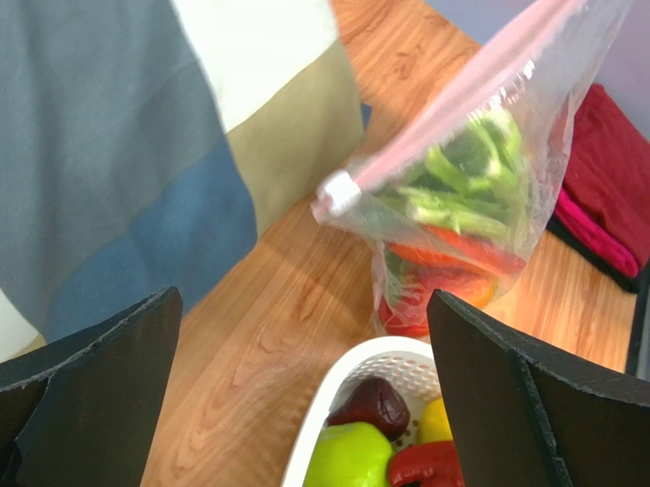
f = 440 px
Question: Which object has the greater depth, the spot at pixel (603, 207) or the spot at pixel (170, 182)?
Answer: the spot at pixel (603, 207)

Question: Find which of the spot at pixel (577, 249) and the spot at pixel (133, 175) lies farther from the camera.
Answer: the spot at pixel (577, 249)

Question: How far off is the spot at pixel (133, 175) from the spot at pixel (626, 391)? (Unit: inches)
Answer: 8.9 inches

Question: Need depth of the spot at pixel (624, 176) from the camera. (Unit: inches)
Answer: 24.2 inches

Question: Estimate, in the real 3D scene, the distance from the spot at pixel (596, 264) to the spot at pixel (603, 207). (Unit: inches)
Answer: 2.9 inches

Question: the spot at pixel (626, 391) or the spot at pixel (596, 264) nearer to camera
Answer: the spot at pixel (626, 391)

